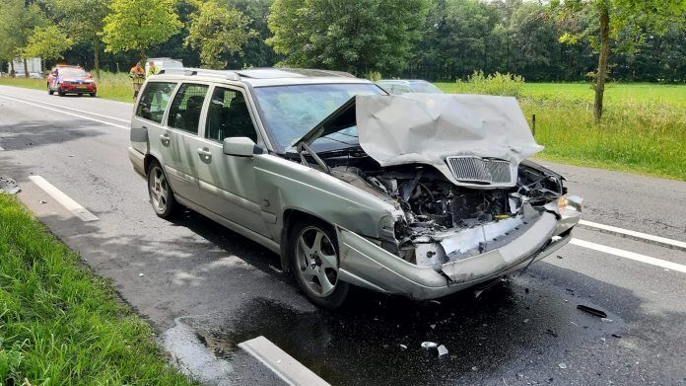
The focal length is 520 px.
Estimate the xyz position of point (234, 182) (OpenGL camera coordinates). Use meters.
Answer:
(-1.01, 0.10, -4.77)

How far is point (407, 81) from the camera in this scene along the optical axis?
1686cm

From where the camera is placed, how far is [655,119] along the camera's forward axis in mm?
11945

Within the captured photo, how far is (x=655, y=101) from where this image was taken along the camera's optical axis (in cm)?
1320

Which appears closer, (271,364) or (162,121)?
(271,364)

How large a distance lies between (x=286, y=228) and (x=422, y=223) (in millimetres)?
1200

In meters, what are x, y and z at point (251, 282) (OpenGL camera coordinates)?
(-0.81, -0.80, -4.59)

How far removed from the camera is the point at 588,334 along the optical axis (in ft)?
12.0

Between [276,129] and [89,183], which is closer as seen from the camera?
[276,129]

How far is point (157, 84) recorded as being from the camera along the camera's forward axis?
646cm

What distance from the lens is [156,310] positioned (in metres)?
4.03

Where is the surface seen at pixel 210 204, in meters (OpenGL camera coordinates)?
(-1.36, -0.12, -5.29)

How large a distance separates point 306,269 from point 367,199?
3.45ft

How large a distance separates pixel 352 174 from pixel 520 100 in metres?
18.0

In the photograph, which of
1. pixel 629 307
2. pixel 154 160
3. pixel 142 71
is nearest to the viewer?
pixel 629 307

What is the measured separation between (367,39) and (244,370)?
29515mm

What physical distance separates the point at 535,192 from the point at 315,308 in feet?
6.83

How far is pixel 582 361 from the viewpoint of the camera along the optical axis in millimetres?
3295

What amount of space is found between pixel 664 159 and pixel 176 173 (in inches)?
363

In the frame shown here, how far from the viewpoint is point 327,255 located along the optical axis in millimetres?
3984

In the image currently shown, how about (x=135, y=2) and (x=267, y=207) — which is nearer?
(x=267, y=207)

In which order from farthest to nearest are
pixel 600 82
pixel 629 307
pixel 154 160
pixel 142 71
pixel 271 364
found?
pixel 142 71 → pixel 600 82 → pixel 154 160 → pixel 629 307 → pixel 271 364

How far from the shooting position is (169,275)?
472 cm
